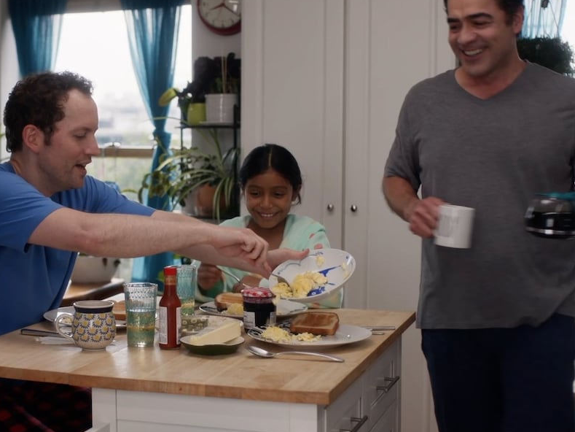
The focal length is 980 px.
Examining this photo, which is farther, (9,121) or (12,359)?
(9,121)

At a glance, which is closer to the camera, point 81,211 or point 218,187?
point 81,211

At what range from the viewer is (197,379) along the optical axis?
6.37 feet

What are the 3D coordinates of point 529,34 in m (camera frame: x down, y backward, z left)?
(-0.76, -4.21, -1.01)

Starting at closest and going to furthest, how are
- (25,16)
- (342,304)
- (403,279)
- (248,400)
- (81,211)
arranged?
(248,400)
(81,211)
(342,304)
(403,279)
(25,16)

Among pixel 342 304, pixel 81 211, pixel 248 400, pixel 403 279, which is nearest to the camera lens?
pixel 248 400

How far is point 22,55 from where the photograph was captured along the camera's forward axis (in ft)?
15.9

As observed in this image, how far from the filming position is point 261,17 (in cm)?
396

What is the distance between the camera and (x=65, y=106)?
243 cm

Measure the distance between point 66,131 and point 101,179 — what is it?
2573 millimetres

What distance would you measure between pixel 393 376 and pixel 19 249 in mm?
1037

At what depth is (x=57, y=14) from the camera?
485 centimetres

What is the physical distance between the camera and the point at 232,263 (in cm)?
265

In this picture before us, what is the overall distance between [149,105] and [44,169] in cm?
230

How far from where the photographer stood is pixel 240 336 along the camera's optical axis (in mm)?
2263

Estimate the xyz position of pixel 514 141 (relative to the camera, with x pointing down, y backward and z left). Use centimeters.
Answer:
(-18, -236, -53)

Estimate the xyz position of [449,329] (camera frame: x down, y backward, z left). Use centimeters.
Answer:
(27, -242, -39)

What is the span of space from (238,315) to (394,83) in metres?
1.53

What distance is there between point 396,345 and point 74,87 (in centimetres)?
109

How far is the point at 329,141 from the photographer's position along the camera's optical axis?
3.91 m

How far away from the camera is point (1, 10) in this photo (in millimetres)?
4833

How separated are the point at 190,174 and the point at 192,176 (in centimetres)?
1

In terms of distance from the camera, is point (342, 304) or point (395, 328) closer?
point (395, 328)
